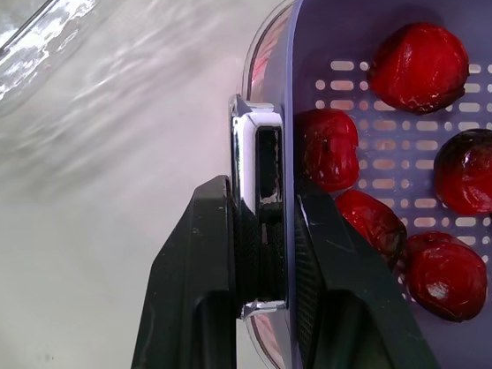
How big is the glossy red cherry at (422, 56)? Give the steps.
Physical size ≈ 3.1 cm
Opposite edges: (409, 111), (431, 24)
Size in pixels = √((431 − 409)² + (111 − 24)²) = 90 px
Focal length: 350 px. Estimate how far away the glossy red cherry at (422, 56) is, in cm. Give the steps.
Distance = focal length × physical size / size in pixels = 350 × 3.1 / 90 = 12.1 cm
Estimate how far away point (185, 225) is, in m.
0.07
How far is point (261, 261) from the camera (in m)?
0.07
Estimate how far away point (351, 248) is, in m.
0.06
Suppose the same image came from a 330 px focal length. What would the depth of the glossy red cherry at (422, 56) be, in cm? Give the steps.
Distance = focal length × physical size / size in pixels = 330 × 3.1 / 90 = 11.4 cm
